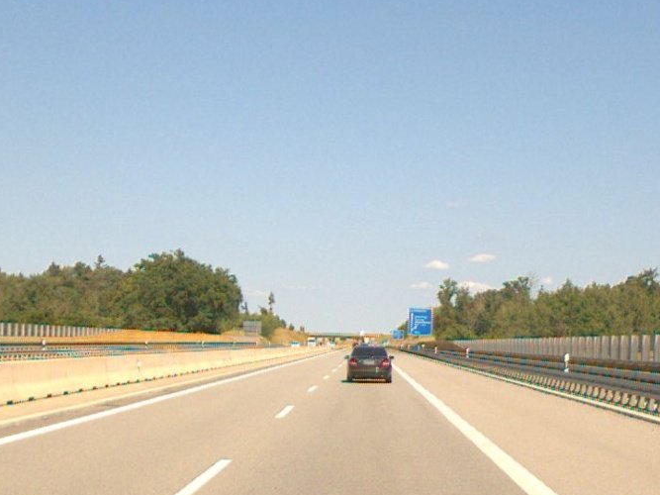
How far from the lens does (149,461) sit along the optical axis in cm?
2044

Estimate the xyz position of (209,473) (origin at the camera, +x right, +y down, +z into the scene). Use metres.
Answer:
(-1.42, 2.54, 18.80)

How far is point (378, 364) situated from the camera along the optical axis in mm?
59660

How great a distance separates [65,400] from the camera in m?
36.4

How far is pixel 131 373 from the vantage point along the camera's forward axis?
49.9 m

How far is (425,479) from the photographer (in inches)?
714

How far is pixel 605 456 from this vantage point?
21481 millimetres

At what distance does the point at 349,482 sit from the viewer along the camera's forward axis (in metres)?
17.5

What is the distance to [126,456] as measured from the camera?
21.5m

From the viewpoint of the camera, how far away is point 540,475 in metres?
18.5
